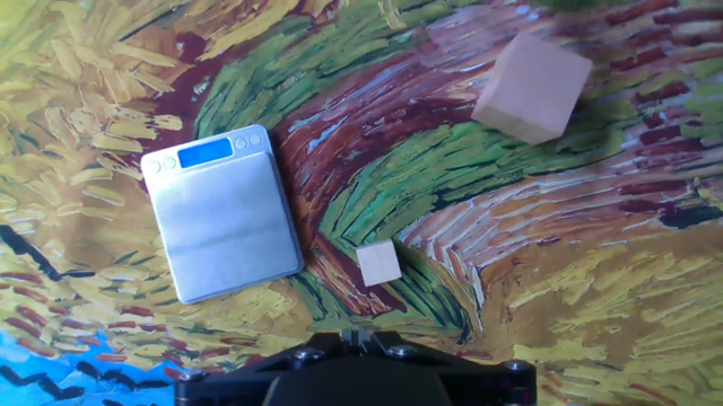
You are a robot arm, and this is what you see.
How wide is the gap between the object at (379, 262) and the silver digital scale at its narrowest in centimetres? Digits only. 4.5
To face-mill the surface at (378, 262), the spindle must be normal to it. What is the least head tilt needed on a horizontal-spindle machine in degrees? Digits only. 89
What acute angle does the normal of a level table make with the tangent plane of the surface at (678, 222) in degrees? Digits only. 90
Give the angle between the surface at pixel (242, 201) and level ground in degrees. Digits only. 2
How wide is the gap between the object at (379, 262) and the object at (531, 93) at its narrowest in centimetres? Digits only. 11.8
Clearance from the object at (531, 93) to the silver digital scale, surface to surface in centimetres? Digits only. 16.2
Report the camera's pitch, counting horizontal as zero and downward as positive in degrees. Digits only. 90
